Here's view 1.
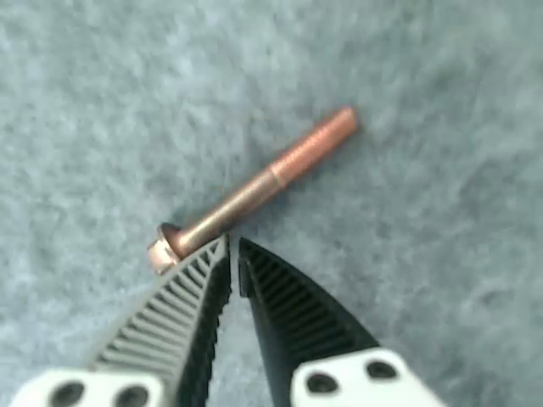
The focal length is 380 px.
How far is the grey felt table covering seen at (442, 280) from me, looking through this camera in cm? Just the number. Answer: 13.2
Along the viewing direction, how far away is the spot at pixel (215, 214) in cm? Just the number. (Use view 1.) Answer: 12.4
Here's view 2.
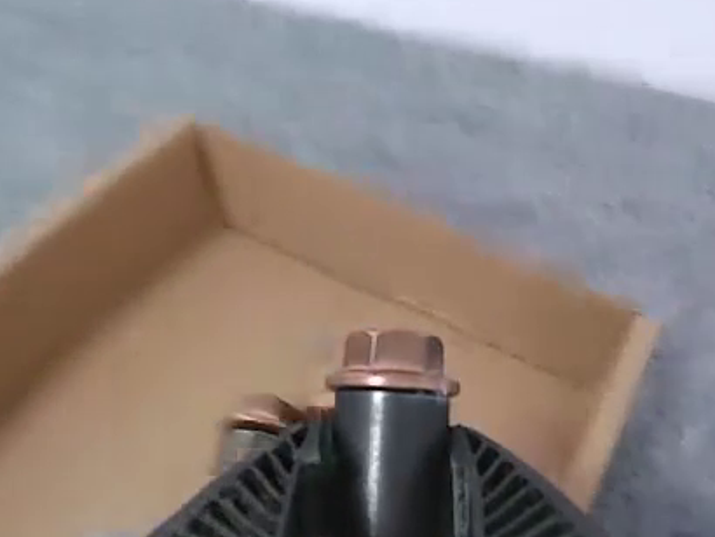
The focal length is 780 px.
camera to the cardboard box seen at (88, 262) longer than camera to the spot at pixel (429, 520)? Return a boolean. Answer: True
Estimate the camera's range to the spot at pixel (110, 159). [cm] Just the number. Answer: 28.7
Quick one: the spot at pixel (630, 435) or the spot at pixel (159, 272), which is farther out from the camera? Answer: spot at pixel (159, 272)
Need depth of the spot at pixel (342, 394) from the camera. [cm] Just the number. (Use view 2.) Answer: 11.4
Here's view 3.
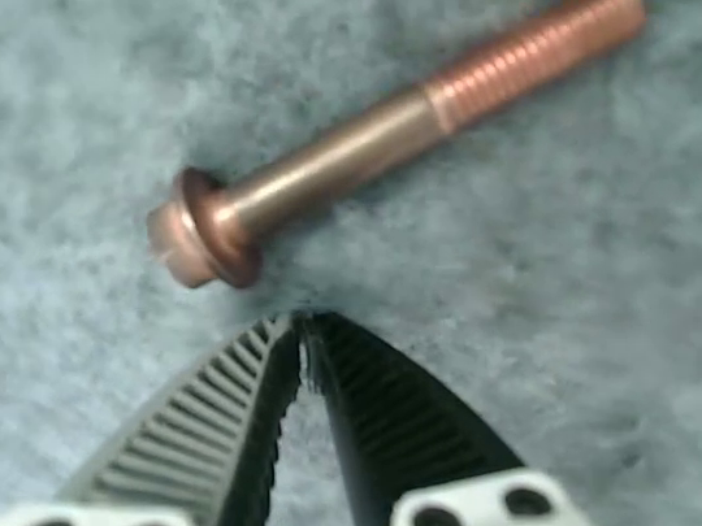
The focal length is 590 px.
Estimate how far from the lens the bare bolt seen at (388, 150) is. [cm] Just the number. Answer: 9.5
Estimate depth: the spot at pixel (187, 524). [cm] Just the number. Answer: 7.2
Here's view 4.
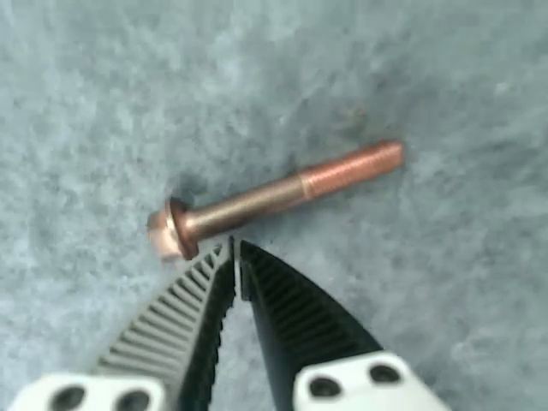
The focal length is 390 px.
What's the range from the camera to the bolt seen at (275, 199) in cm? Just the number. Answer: 11.9
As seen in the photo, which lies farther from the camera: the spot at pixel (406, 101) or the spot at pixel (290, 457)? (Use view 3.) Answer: spot at pixel (290, 457)
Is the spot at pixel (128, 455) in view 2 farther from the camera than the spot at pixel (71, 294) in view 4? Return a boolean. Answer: True
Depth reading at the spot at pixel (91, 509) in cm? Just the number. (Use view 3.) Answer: 7.4
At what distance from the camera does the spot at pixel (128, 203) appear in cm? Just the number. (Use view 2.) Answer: 22.1
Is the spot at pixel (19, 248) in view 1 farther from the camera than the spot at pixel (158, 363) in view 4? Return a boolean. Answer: True
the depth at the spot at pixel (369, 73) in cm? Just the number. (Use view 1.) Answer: 12.0
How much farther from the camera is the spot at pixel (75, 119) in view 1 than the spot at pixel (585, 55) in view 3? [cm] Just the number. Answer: 4.0
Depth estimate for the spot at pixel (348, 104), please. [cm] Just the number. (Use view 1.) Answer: 12.2
